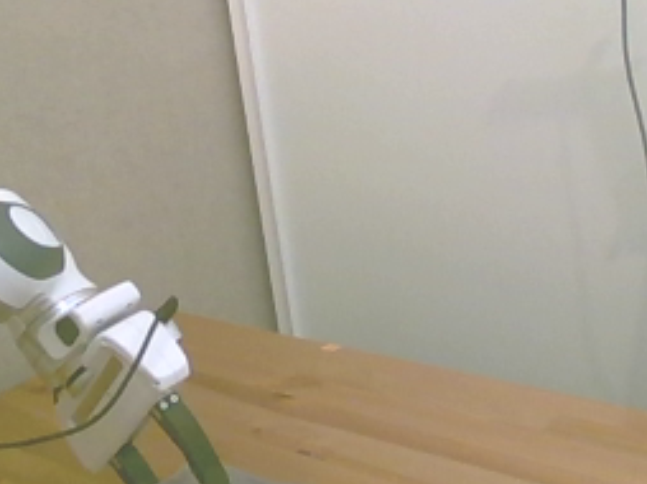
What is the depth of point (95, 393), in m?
0.889
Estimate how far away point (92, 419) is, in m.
0.903
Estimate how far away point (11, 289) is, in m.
0.804
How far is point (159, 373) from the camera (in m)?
0.812
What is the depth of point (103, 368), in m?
0.865
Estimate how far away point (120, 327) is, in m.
0.827
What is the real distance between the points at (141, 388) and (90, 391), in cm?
8.5
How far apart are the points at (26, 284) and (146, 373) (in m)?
0.120
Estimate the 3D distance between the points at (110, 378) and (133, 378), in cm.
3.9
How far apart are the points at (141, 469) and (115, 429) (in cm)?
5.3
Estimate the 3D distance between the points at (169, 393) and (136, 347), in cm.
5.6
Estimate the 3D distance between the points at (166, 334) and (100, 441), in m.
0.146
